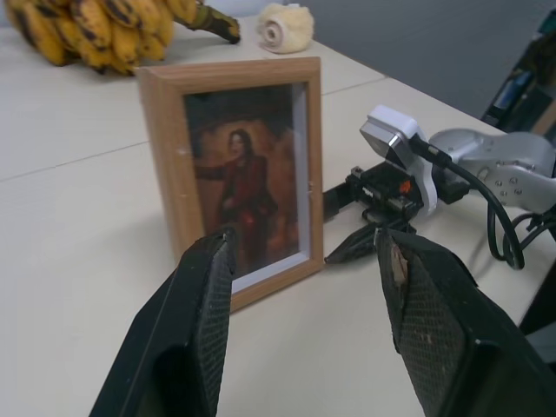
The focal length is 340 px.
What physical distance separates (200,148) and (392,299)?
0.152m

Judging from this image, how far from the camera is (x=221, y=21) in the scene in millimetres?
645

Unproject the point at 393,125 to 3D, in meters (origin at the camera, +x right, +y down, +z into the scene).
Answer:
(0.091, -0.067, 0.272)

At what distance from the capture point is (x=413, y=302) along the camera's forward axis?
7.7 cm

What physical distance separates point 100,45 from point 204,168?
1.229ft

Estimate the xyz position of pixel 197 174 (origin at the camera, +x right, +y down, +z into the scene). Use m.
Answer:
(-0.049, -0.022, 0.209)

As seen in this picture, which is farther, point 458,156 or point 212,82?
point 458,156

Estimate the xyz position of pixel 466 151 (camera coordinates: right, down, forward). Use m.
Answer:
(0.175, -0.054, 0.317)

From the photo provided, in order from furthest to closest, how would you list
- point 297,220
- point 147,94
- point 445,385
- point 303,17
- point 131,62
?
point 303,17 > point 131,62 > point 297,220 > point 147,94 > point 445,385

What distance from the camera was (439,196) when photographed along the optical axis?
32.6 cm

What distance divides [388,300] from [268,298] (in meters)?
0.199

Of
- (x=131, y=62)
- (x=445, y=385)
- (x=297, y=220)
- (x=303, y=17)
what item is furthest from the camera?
(x=303, y=17)

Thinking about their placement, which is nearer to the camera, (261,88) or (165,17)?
(261,88)

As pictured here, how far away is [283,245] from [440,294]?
0.212 metres

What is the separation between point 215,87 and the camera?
0.196m

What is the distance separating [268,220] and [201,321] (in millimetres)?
193

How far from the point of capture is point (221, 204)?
22.8 cm

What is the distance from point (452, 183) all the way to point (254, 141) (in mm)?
201

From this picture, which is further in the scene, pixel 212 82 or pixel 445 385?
pixel 212 82

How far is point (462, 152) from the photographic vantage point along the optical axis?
317 mm

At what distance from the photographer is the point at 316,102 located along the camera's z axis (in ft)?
0.791

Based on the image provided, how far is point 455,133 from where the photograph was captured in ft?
1.099

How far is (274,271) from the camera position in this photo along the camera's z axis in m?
0.271
